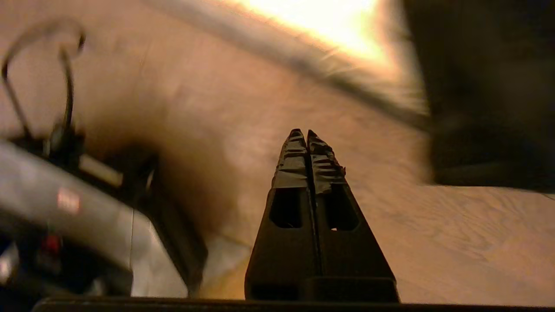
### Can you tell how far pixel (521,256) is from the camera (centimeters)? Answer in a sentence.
From the lens, pixel (521,256) is about 69.9 cm away.

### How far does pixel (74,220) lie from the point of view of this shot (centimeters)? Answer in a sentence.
Along the camera's viewing axis, pixel (74,220) is 43.2 cm out.

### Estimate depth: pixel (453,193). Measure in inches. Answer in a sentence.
Pixel (453,193) lies at roughly 25.9 in from the camera.

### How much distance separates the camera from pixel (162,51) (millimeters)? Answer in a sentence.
The camera is separated from pixel (162,51) by 616 mm.

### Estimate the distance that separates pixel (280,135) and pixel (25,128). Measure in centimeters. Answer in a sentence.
The estimated distance from pixel (25,128) to pixel (280,135) is 61.4 cm.

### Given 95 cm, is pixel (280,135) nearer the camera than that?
Yep.

